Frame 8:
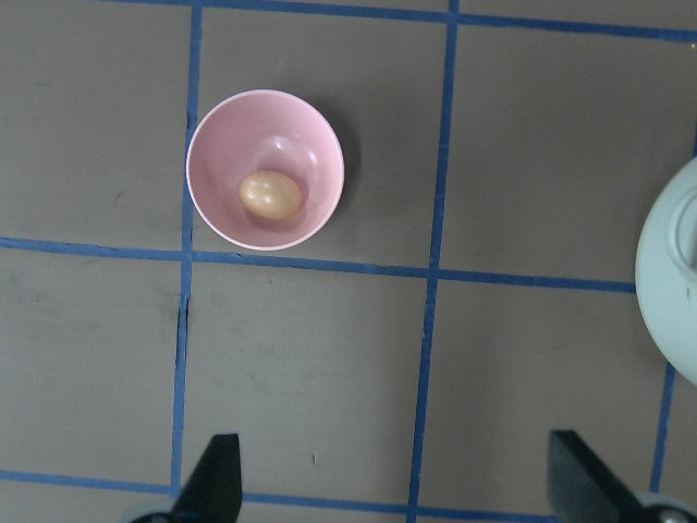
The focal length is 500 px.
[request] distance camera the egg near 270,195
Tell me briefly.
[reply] The scene depth at the egg near 270,195 is 0.448 m.
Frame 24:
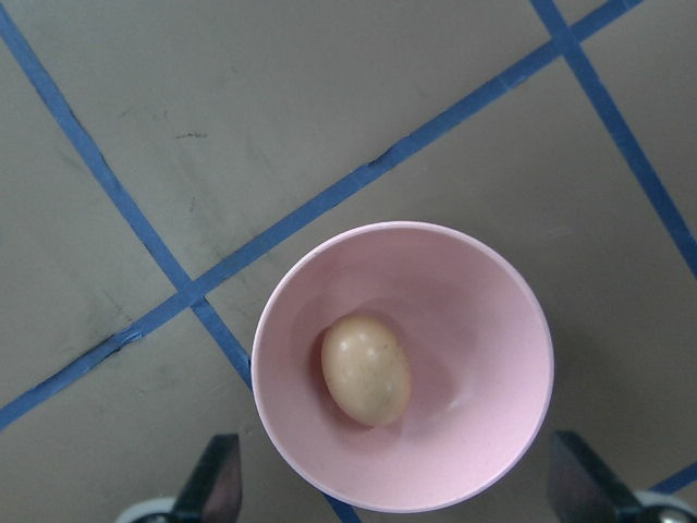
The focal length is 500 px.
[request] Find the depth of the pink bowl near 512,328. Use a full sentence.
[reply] The pink bowl near 512,328 has a depth from the camera of 0.237 m.
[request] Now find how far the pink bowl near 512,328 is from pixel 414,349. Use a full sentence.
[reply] The pink bowl near 512,328 lies at a distance from pixel 414,349 of about 0.058 m.
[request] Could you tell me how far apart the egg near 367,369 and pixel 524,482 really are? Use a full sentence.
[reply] Between the egg near 367,369 and pixel 524,482, the distance is 0.124 m.
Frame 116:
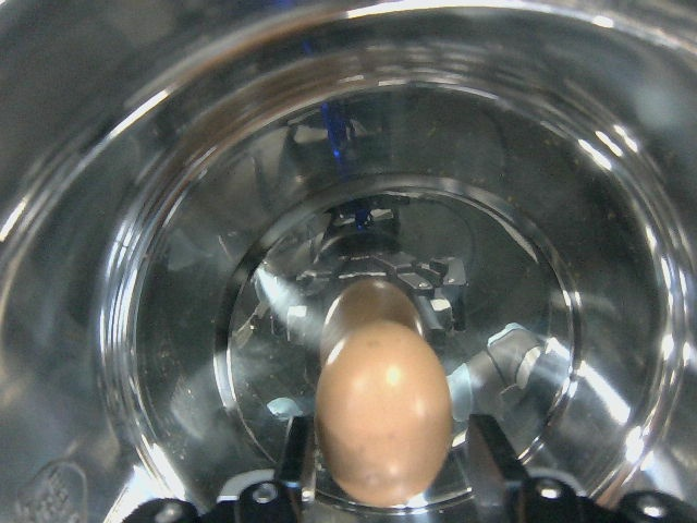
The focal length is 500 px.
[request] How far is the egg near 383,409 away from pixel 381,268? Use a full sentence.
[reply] The straight-line distance between the egg near 383,409 and pixel 381,268 is 0.068 m.
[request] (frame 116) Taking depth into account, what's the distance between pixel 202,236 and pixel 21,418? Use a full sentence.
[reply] Taking depth into account, pixel 202,236 and pixel 21,418 are 0.073 m apart.
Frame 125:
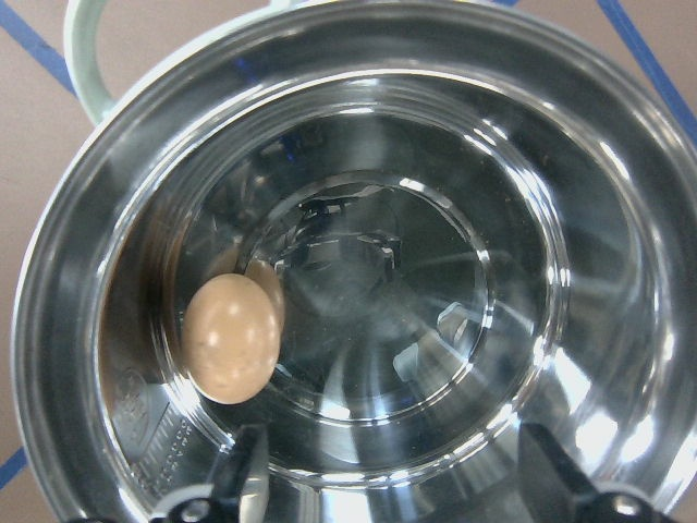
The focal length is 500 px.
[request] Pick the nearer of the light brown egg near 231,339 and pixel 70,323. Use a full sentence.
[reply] Of the light brown egg near 231,339 and pixel 70,323, nearest the camera position is pixel 70,323.
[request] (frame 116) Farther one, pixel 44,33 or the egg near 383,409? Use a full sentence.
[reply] Comparing pixel 44,33 with the egg near 383,409, the object at greater depth is the egg near 383,409.
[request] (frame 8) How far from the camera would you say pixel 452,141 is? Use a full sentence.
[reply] Relative to the camera, pixel 452,141 sits at a depth of 0.479 m.
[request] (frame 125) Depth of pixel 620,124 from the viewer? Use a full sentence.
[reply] Seen from the camera, pixel 620,124 lies at a depth of 0.166 m.
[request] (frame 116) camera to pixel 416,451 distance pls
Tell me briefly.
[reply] Pixel 416,451 has a depth from the camera of 0.129 m.
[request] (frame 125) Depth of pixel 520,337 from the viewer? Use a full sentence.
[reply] From the look of it, pixel 520,337 is 0.269 m from the camera.
